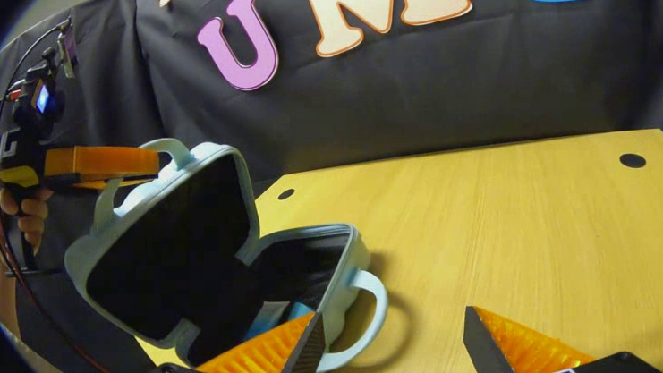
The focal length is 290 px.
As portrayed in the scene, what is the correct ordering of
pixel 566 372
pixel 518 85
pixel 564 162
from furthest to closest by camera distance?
pixel 518 85
pixel 564 162
pixel 566 372

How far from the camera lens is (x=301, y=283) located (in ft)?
1.482

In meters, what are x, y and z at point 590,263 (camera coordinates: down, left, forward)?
(0.110, -0.316, 0.236)

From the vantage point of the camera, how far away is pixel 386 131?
71.8 centimetres

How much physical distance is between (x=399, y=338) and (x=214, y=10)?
104.2 centimetres

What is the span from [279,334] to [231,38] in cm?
88.9

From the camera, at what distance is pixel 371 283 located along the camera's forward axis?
1.102 feet

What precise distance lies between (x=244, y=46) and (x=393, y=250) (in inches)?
29.08

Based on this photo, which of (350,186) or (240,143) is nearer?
(350,186)

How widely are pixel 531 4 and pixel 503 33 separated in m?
0.112

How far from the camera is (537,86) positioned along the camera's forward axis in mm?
474

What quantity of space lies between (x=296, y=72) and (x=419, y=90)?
332mm

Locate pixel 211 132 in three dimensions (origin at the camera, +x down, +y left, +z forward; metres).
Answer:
(-0.224, 0.455, 0.991)

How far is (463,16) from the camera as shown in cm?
46.9

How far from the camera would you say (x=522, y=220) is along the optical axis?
365 millimetres

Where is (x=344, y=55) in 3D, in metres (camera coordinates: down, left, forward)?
(-0.367, -0.019, 0.640)

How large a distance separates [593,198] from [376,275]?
0.386m

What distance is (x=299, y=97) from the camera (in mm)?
761

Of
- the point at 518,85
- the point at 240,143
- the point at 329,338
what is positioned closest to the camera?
the point at 329,338

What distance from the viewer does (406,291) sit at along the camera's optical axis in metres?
0.360

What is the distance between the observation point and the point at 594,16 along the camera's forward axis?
30.0cm

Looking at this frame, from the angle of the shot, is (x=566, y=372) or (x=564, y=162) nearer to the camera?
(x=566, y=372)

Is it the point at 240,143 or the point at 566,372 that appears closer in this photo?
the point at 566,372
